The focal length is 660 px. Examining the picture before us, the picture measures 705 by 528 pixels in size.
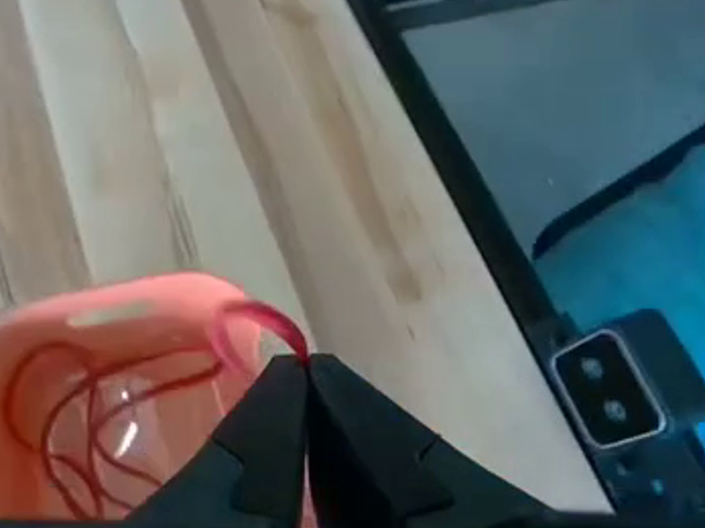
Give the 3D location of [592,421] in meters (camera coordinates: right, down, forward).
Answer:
(0.097, 0.065, 0.289)

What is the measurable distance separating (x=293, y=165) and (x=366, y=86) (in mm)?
68

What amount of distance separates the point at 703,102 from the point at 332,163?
1.547 m

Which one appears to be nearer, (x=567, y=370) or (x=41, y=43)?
(x=567, y=370)

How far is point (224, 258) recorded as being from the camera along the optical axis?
0.994 feet

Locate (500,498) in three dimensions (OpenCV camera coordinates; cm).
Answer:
(1.4, 2.2, 6.4)

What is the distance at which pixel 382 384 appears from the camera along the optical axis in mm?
295

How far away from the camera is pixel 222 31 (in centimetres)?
36.2

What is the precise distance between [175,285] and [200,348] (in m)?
0.046

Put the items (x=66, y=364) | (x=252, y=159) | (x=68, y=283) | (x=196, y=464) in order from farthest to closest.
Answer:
(x=252, y=159), (x=68, y=283), (x=66, y=364), (x=196, y=464)

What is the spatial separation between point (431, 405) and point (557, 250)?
237 mm

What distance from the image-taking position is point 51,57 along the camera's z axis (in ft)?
1.083

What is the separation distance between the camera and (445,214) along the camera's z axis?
34.1 cm

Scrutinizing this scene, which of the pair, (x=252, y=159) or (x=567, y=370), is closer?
(x=567, y=370)

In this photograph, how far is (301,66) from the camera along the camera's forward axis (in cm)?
36.3

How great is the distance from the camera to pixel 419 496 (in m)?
0.063

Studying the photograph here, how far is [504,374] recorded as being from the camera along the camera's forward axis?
310 millimetres

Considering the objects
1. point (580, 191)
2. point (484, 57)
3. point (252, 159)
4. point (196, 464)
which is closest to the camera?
point (196, 464)

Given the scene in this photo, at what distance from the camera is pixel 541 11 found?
1652 millimetres

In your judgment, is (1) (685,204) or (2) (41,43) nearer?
(2) (41,43)

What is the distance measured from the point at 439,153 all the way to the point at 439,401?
0.132 m

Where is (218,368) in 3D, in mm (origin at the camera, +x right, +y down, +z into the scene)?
(-57, 44, 274)

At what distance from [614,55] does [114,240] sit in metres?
1.588
